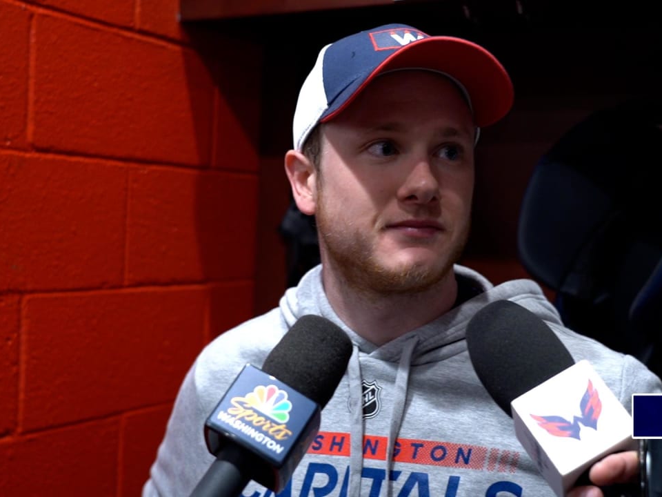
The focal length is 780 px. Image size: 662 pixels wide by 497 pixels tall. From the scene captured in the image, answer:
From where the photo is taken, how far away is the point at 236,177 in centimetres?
219

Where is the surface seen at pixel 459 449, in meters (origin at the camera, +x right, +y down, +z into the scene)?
(0.18, 0.28, 1.08)

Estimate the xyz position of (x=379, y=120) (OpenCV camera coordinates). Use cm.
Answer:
(7, -19, 116)

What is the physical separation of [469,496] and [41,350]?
1.04 meters

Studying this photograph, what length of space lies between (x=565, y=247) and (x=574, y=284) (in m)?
0.08

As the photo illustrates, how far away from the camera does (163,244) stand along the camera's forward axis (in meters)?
1.98

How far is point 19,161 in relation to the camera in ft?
5.36

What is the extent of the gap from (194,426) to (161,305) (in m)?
0.71

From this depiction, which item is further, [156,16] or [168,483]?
[156,16]

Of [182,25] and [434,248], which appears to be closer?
[434,248]

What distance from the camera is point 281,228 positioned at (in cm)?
207

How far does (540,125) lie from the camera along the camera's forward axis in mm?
1880

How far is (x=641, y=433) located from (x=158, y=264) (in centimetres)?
154

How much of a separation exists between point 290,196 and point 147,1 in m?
0.63

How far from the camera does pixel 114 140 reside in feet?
6.00

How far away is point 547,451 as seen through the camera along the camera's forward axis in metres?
0.65

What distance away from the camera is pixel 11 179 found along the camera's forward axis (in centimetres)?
162

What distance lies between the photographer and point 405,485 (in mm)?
1073

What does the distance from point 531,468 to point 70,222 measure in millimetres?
1147

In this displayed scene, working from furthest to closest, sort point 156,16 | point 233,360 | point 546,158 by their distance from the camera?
point 156,16 → point 546,158 → point 233,360

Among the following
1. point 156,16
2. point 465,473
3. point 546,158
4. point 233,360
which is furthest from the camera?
point 156,16

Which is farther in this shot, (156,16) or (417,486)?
(156,16)

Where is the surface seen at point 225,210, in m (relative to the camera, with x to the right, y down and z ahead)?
(-0.29, -0.10, 2.16)
